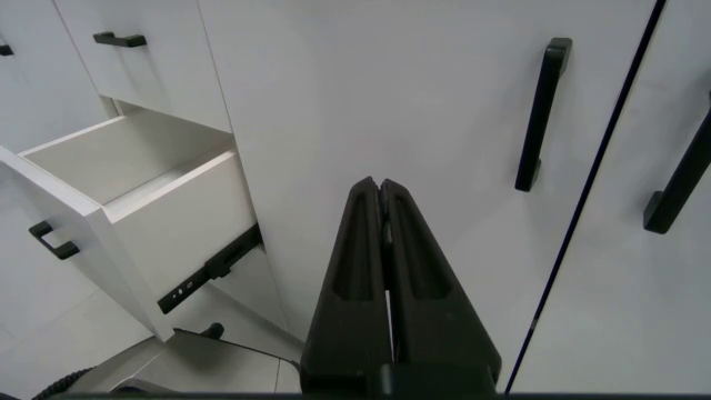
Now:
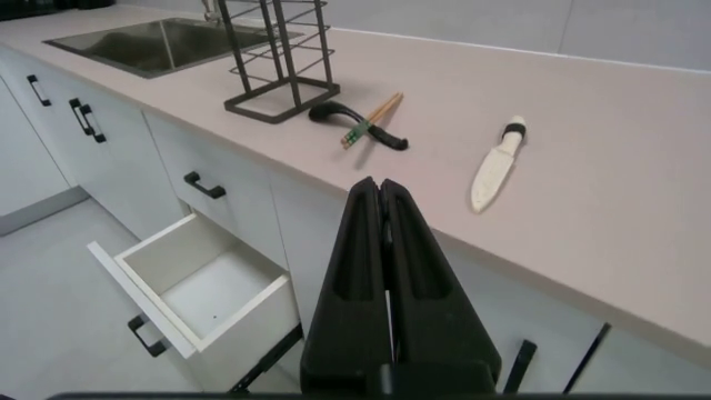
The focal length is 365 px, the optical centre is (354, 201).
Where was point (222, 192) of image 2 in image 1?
[142, 42]
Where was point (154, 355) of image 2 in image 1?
[62, 257]
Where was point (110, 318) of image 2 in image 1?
[43, 284]
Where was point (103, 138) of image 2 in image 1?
[11, 51]
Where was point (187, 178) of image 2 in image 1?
[97, 36]
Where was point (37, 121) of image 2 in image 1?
out of view
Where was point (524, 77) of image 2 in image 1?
out of view
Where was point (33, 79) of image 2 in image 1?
out of view
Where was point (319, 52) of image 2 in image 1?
out of view
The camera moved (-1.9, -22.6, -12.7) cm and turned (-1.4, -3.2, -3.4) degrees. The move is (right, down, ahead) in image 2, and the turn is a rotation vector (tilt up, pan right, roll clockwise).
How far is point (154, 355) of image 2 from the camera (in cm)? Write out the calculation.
Match in image 1: (62, 257)
Lens distortion: small
Without the rotation = (62, 257) rotated by (1.4, 3.2, 3.4) degrees = (92, 230)
Parallax in y = 230 − 355 = -125 px
Pixels from centre = 230 − 201 = 29 px
Depth = (focal length × move down − pixels from centre × move ahead) ÷ parallax = (365 × (-22.6) − 29 × (-12.7)) ÷ (-125) = (-8249 − (-368.3)) ÷ (-125) = -7880.7 ÷ (-125) = 63.0 cm
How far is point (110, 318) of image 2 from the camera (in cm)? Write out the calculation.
Match in image 1: (43, 284)
Lens distortion: small
Without the rotation = (43, 284) rotated by (1.4, 3.2, 3.4) degrees = (74, 254)
Parallax in y = 254 − 318 = -64 px
Pixels from centre = 254 − 201 = 53 px
Depth = (focal length × move down − pixels from centre × move ahead) ÷ parallax = (365 × (-22.6) − 53 × (-12.7)) ÷ (-64) = (-8249 − (-673.1)) ÷ (-64) = -7575.9 ÷ (-64) = 118.4 cm
